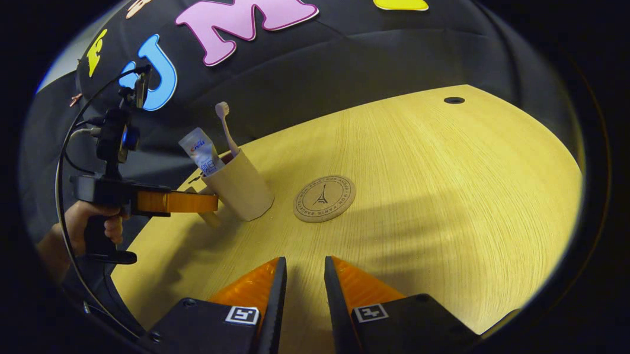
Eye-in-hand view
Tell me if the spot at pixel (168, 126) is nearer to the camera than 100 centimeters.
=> yes
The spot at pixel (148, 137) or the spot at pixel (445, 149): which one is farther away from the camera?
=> the spot at pixel (148, 137)
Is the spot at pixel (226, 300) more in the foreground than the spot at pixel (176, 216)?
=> yes
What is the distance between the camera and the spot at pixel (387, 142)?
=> 29.8 centimeters
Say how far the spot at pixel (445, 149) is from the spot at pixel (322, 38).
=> 40.7 centimeters
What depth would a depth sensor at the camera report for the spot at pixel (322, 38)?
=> 35.9 centimeters
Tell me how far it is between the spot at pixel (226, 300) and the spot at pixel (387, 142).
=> 31.3 centimeters
